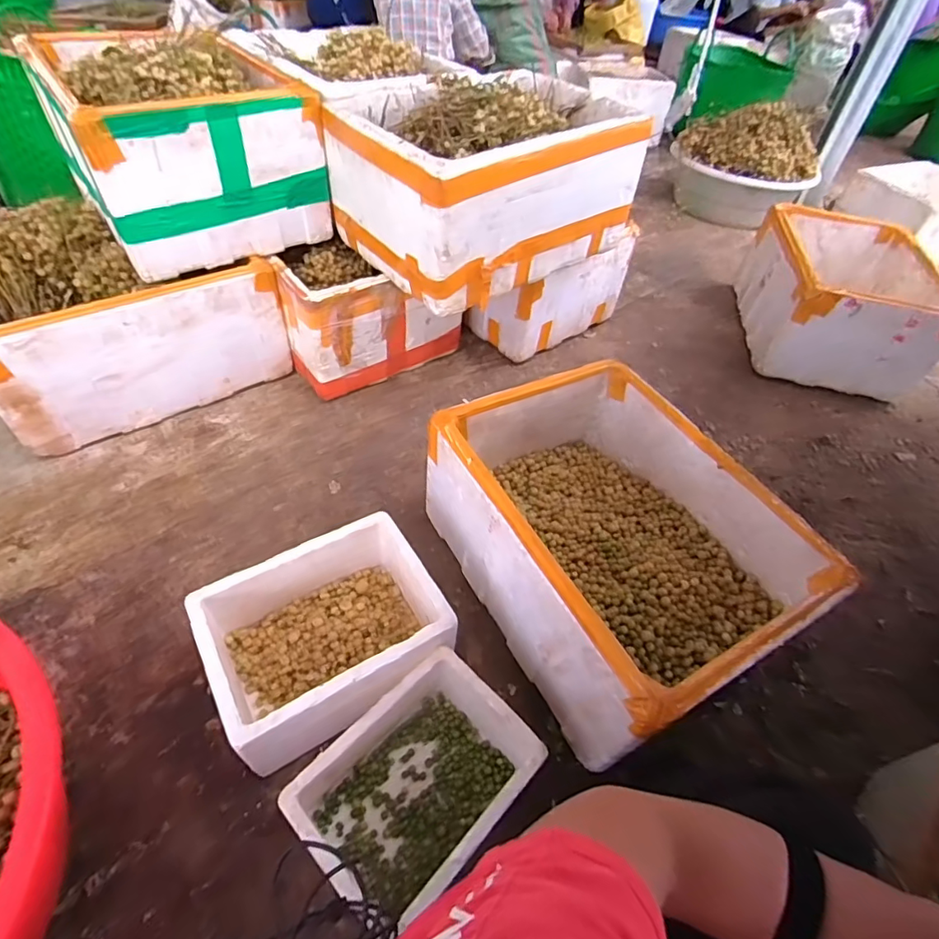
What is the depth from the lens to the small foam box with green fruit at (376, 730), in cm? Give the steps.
Opposite edges: (301, 839), (471, 669)
Real size across the view ≈ 33.1 cm
Apparent size = √((471 − 301)² + (839 − 669)²) = 240 px
Focal length ≈ 520 px
Depth = focal length × real size / apparent size = 520 × 33.1 / 240 = 71.7 cm
